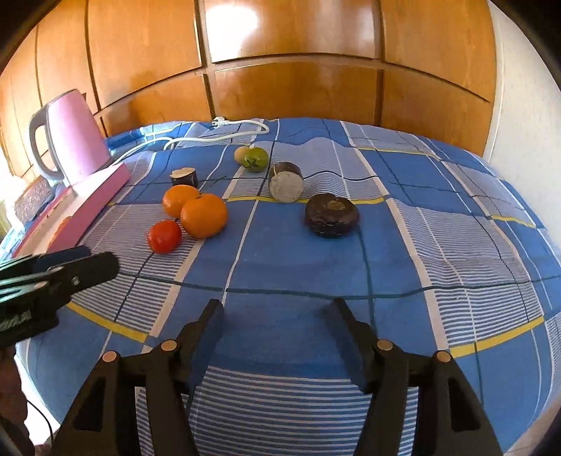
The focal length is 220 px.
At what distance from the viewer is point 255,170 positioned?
0.25m

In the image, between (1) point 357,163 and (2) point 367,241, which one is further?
(1) point 357,163

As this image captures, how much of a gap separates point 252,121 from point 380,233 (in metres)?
0.36

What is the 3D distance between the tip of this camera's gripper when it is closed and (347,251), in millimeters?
64

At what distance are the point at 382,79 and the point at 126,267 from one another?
557 millimetres

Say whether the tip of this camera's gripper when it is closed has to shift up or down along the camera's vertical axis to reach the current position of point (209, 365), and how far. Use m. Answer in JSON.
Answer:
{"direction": "down", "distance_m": 0.028}

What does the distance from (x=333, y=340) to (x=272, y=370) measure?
0.04 metres

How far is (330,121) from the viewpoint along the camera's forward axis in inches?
15.04

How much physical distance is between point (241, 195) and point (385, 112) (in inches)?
16.51

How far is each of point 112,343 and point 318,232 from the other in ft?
0.57

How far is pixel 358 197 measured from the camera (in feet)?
0.67

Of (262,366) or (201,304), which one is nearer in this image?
(262,366)

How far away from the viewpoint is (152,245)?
0.15 meters

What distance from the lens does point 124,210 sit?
22.2cm

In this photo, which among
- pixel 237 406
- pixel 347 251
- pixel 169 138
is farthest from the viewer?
pixel 169 138

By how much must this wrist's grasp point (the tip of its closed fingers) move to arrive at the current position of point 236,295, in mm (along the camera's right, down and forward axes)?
(-26, -5, 2)

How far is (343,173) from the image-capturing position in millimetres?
240

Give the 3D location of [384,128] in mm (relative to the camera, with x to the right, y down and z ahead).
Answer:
(237, -253, 380)

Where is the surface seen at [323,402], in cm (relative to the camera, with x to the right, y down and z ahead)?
(2.3, 7.6, 8.1)

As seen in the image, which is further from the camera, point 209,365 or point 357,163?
point 357,163

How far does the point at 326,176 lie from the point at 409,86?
1.256 ft

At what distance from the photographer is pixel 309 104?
0.40 metres

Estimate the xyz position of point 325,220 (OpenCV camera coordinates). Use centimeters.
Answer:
(3.7, -1.8, 15.6)

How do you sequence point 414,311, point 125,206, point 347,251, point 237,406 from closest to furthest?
point 237,406, point 414,311, point 347,251, point 125,206

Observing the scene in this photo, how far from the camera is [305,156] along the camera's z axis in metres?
0.27

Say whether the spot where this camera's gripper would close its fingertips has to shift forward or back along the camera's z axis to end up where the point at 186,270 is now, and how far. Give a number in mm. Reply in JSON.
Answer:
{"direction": "forward", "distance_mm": 20}

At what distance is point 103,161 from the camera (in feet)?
1.16
